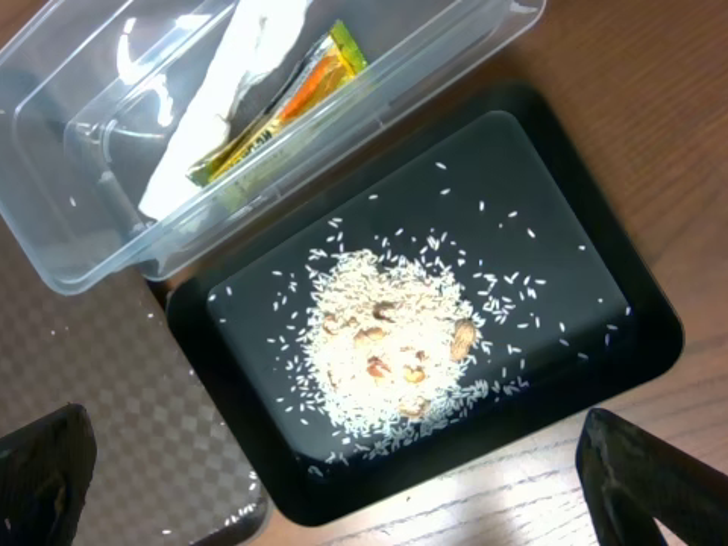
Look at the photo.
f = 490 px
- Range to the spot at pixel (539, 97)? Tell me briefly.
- Estimated at 295 millimeters.
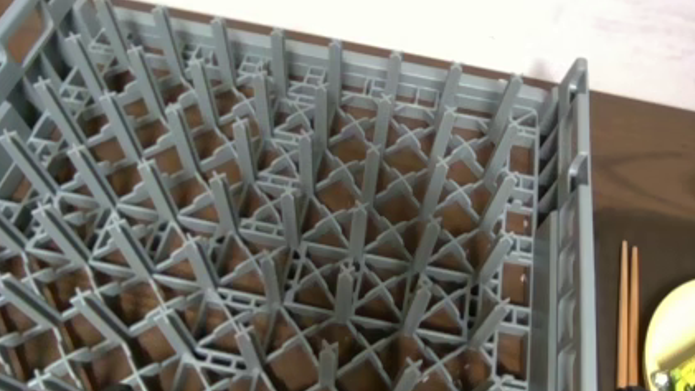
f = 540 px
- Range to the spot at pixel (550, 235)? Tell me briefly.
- Estimated at 431 millimeters.
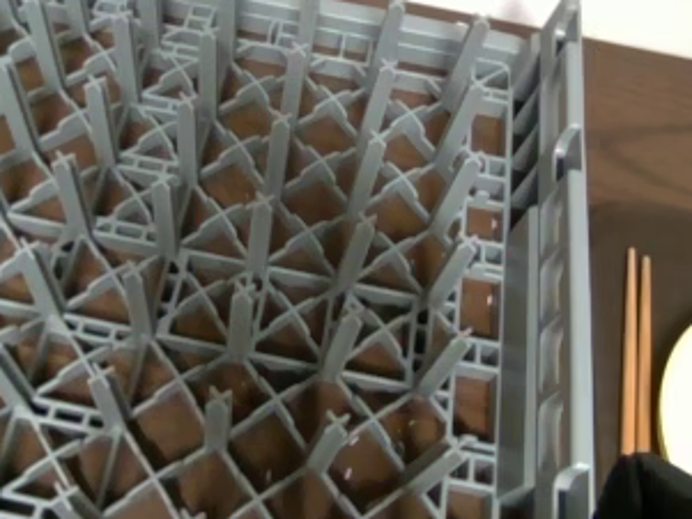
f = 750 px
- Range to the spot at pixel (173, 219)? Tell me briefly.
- Estimated at 438 millimeters.
